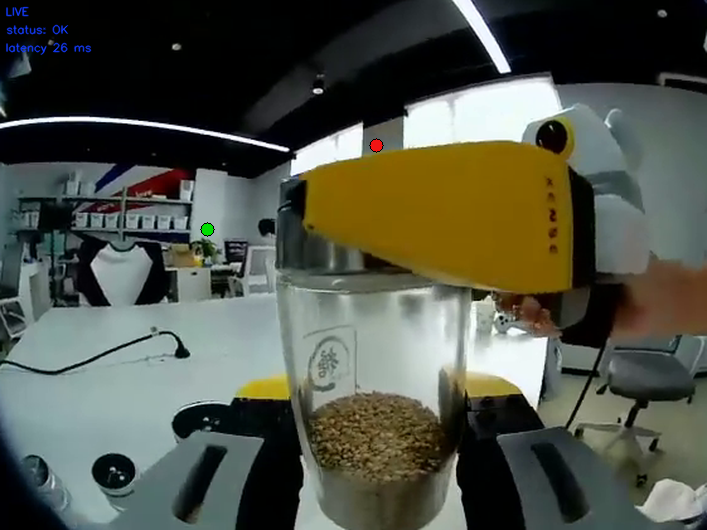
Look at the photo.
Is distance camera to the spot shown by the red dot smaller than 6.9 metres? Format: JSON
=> {"value": true}
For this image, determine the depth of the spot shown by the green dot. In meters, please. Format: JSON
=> {"value_m": 4.43}
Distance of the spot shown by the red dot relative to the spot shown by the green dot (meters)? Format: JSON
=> {"value_m": 3.47}
